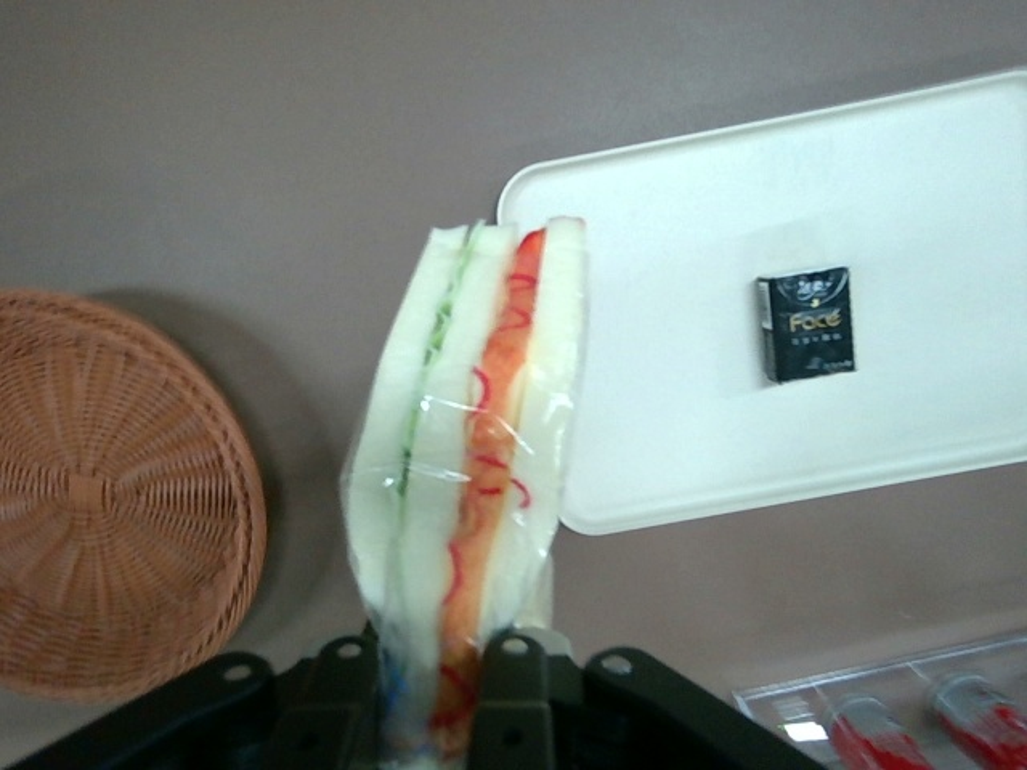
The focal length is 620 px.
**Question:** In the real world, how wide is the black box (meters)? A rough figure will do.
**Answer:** 0.06 m

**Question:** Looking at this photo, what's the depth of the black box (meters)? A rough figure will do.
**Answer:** 0.41 m

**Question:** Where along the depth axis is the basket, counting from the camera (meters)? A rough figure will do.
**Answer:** 0.45 m

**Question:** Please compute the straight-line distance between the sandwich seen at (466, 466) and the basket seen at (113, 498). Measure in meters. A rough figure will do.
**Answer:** 0.44 m

